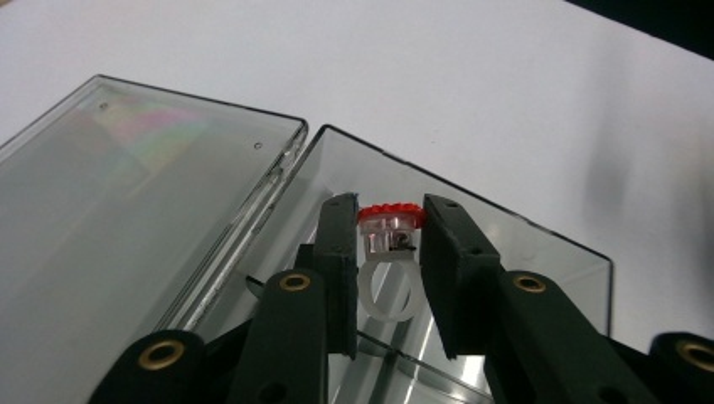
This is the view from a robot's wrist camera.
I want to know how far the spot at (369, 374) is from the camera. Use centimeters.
roughly 14.4 centimeters

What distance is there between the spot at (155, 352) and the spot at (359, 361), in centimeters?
roughly 10.2 centimeters

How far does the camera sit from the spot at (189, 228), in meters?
roughly 0.160 meters

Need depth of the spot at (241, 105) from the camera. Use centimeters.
roughly 19.8 centimeters

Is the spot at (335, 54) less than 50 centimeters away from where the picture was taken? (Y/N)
Y

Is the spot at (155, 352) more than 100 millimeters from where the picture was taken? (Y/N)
N

